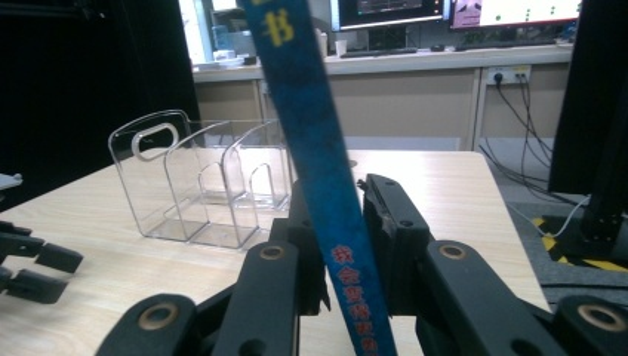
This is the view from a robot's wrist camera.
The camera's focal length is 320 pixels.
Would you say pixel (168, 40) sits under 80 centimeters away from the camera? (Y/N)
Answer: N
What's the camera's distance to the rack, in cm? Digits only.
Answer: 43.4
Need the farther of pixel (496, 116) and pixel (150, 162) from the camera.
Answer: pixel (496, 116)
